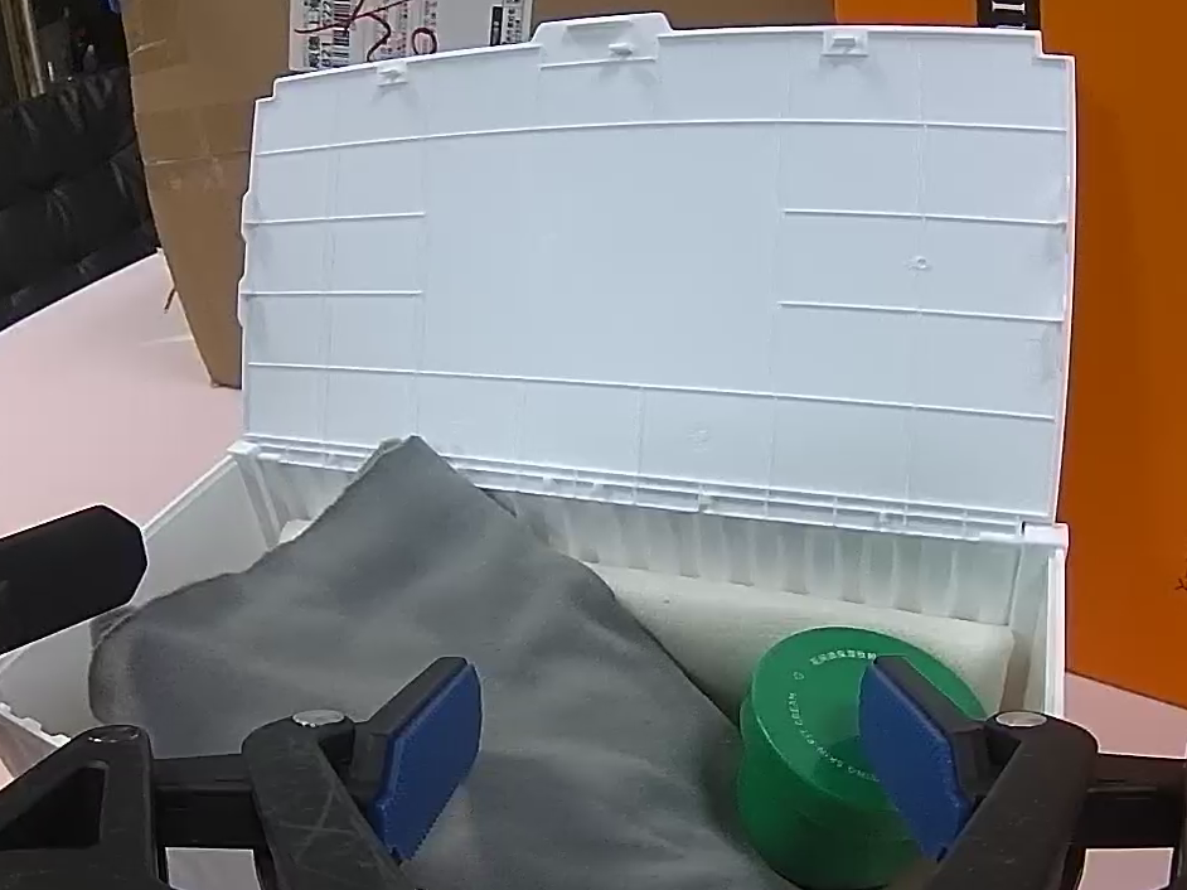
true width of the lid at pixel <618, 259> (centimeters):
11
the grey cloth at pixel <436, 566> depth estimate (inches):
8
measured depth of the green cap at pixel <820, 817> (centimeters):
14
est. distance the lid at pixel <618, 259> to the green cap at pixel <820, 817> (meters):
0.12
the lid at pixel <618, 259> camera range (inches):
8
